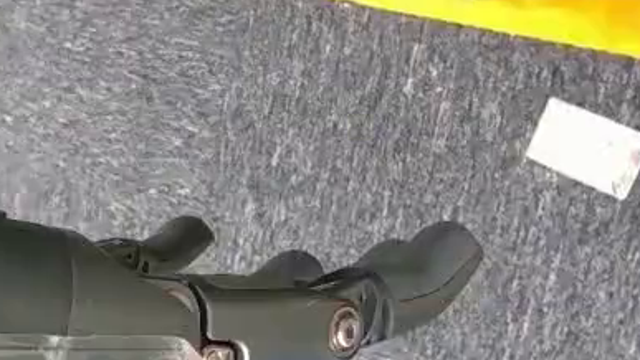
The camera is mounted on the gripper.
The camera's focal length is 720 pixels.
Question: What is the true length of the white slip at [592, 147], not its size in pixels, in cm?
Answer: 8.4

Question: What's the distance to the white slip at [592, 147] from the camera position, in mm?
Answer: 564

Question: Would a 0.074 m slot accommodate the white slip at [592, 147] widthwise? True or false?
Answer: True.

